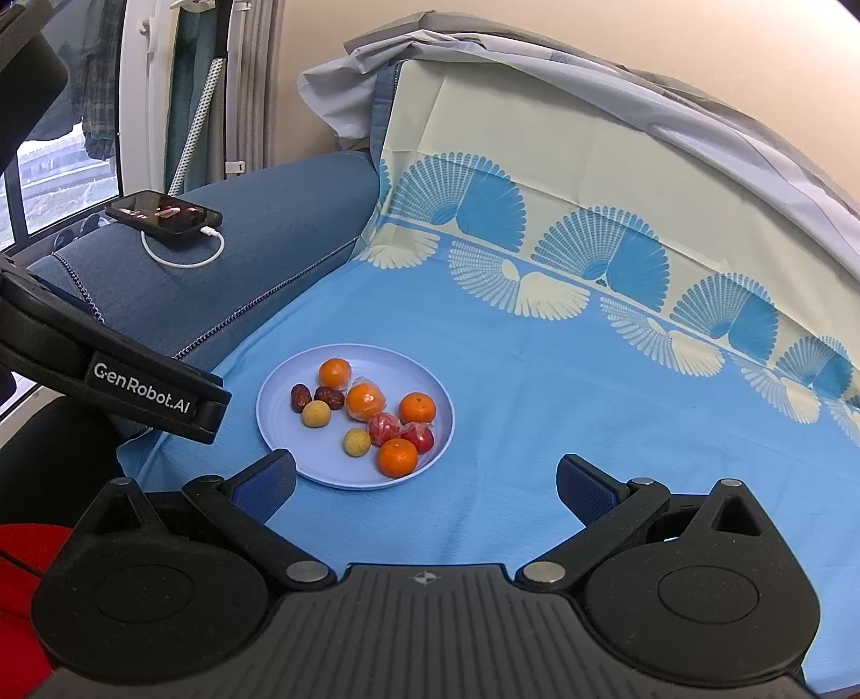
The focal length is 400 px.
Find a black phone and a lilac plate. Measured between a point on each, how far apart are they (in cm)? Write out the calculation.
Black phone: pixel (165, 216), depth ≈ 35.8 cm
Lilac plate: pixel (323, 462), depth ≈ 36.0 cm
Gap across the image ≈ 32.1 cm
Depth gap = 36.0 - 35.8 = 0.2 cm
Total distance = √(gap across the image² + depth gap²) = √(32.1² + 0.2²) = 32.1 cm
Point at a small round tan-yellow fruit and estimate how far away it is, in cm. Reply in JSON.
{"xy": [317, 413], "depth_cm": 38.3}
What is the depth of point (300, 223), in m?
0.539
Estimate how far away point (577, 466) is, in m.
0.120
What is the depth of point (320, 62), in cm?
84.7
